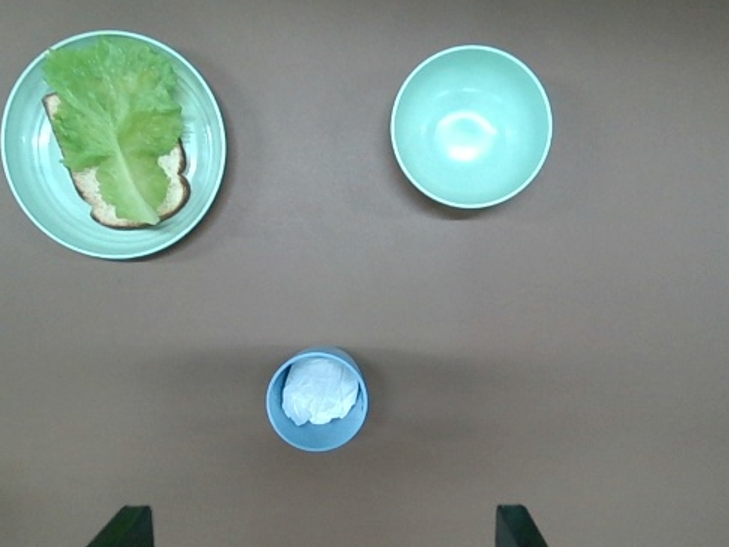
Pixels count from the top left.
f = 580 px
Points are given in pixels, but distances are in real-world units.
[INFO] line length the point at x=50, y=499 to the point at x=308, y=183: 15.7 in
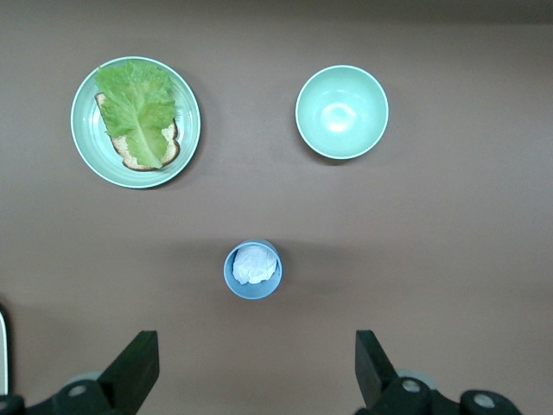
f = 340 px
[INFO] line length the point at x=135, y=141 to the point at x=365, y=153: 14.1 in
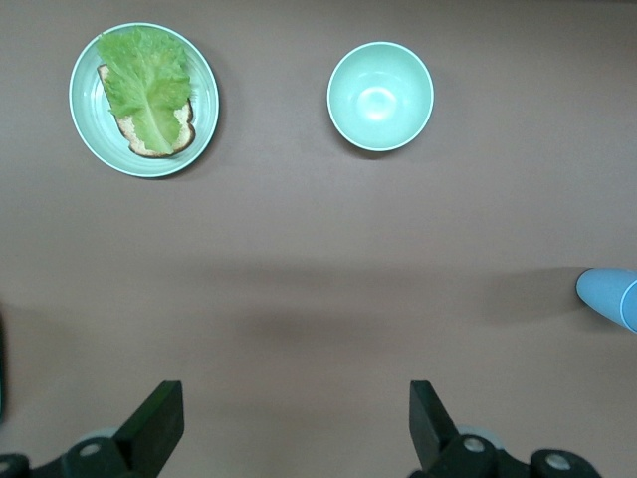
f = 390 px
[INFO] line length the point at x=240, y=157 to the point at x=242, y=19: 7.3 in
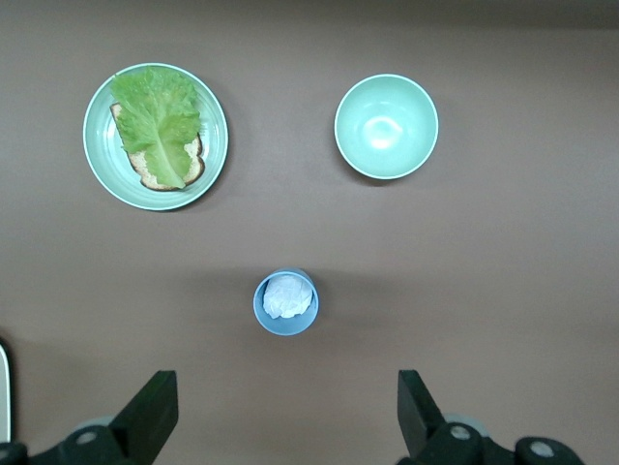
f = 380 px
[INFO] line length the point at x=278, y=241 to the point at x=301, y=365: 7.5 in
